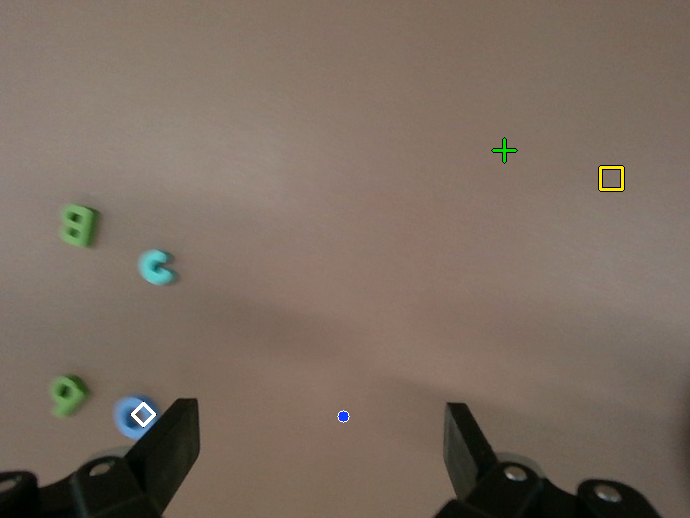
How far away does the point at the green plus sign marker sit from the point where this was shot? I'd estimate 27.7cm.
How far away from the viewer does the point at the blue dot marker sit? It's roughly 30.2cm from the lens.
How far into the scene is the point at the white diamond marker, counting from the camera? 32.6cm.
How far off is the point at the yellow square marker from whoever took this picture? Maybe 26.7cm.
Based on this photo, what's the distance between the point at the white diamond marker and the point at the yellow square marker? I get 37.8cm.
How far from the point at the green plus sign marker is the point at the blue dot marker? Roughly 21.6cm.
